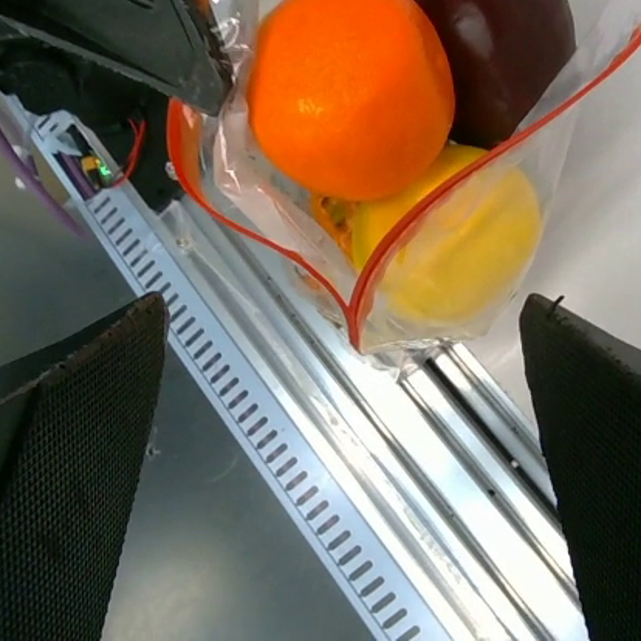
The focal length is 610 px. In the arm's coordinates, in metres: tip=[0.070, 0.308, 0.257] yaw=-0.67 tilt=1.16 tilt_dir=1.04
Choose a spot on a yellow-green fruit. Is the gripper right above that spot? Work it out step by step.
Yellow-green fruit: at (471, 250)
Going straight down, the gripper lands at: (467, 390)
Offset right in the image ≈ 0.024 m
Offset up in the image ≈ 0.046 m
Image right, in the arm's axes = (cos(yaw), sin(yaw)) = (cos(-0.67), sin(-0.67)) = (0.784, -0.621)
Image up, in the arm's axes = (-sin(yaw), cos(yaw)) = (0.621, 0.784)
Move = offset right × image right + offset up × image up = 0.024 × (0.784, -0.621) + 0.046 × (0.621, 0.784) = (0.047, 0.021) m
Goal = tip + move = (0.070, 0.308) + (0.047, 0.021) = (0.117, 0.329) m
Distance to move = √(0.047² + 0.021²) = 0.051 m
Lined up (within 0.02 m)? 0.051 ≥ 0.02, so no
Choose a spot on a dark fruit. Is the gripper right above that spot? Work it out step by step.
Dark fruit: at (496, 5)
Going straight down, the gripper lands at: (467, 390)
Offset right in the image ≈ 0.042 m
Offset up in the image ≈ 0.132 m
Image right, in the arm's axes = (cos(yaw), sin(yaw)) = (cos(-0.67), sin(-0.67)) = (0.784, -0.621)
Image up, in the arm's axes = (-sin(yaw), cos(yaw)) = (0.621, 0.784)
Move = offset right × image right + offset up × image up = 0.042 × (0.784, -0.621) + 0.132 × (0.621, 0.784) = (0.115, 0.077) m
Goal = tip + move = (0.070, 0.308) + (0.115, 0.077) = (0.185, 0.385) m
Distance to move = √(0.115² + 0.077²) = 0.138 m
Lined up (within 0.02 m)? 0.138 ≥ 0.02, so no
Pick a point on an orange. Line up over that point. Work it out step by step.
Orange: at (352, 82)
Going straight down, the gripper lands at: (467, 390)
Offset right in the image ≈ -0.006 m
Offset up in the image ≈ 0.091 m
Image right, in the arm's axes = (cos(yaw), sin(yaw)) = (cos(-0.67), sin(-0.67)) = (0.784, -0.621)
Image up, in the arm's axes = (-sin(yaw), cos(yaw)) = (0.621, 0.784)
Move = offset right × image right + offset up × image up = -0.006 × (0.784, -0.621) + 0.091 × (0.621, 0.784) = (0.052, 0.075) m
Goal = tip + move = (0.070, 0.308) + (0.052, 0.075) = (0.122, 0.383) m
Distance to move = √(0.052² + 0.075²) = 0.091 m
Lined up to begin with (within 0.02 m)? 0.091 ≥ 0.02, so no
